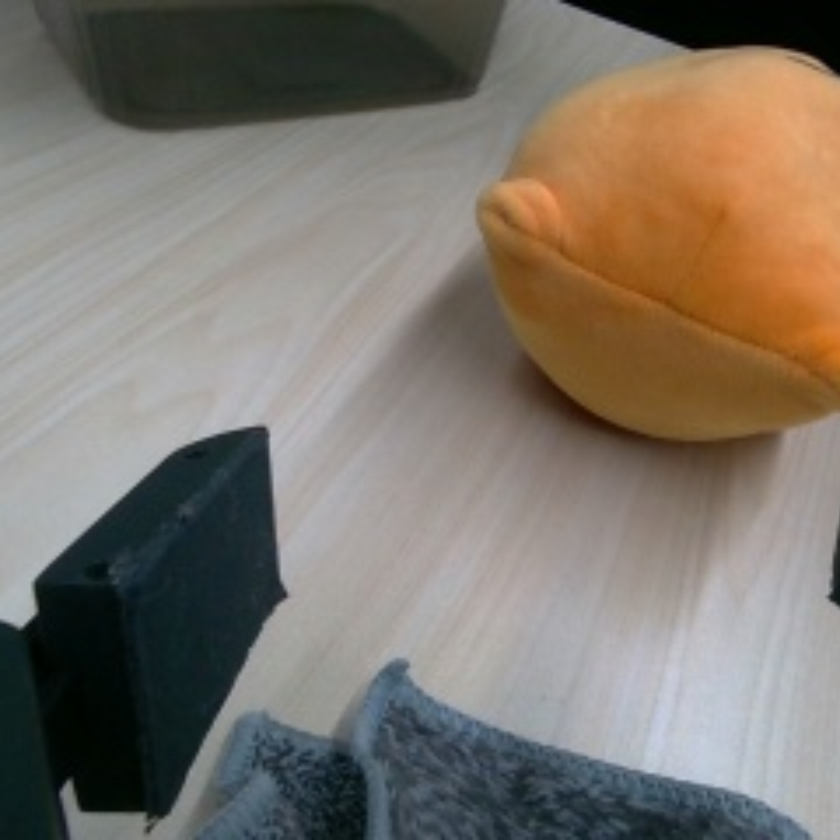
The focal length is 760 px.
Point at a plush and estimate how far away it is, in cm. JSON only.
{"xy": [698, 215], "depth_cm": 18.7}
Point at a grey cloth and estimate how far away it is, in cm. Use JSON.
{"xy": [435, 778], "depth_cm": 15.3}
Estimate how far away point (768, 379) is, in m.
0.192
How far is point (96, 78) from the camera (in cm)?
30.6
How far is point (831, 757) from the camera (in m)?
0.190
